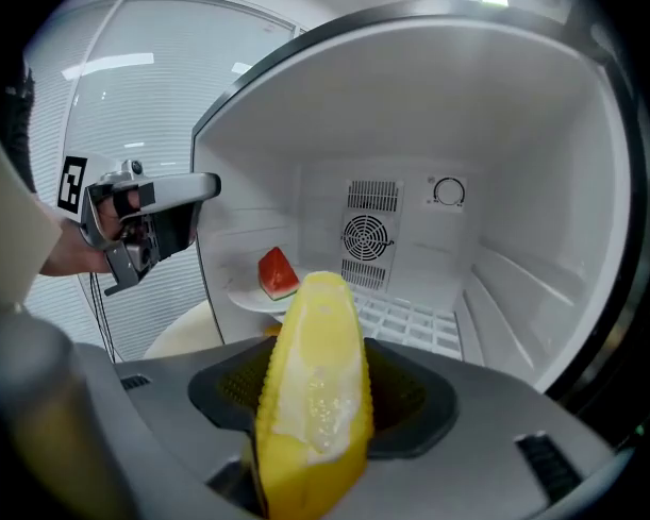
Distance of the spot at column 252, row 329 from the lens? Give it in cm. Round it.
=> 33 cm or so.
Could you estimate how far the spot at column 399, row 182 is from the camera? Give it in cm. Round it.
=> About 23 cm from the camera.
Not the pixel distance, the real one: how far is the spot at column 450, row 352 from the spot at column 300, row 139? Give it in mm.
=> My estimate is 328 mm.
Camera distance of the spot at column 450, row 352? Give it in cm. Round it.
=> It's roughly 14 cm from the lens.
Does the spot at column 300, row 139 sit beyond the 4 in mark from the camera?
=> yes
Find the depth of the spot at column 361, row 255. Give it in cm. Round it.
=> Somewhere near 29 cm.
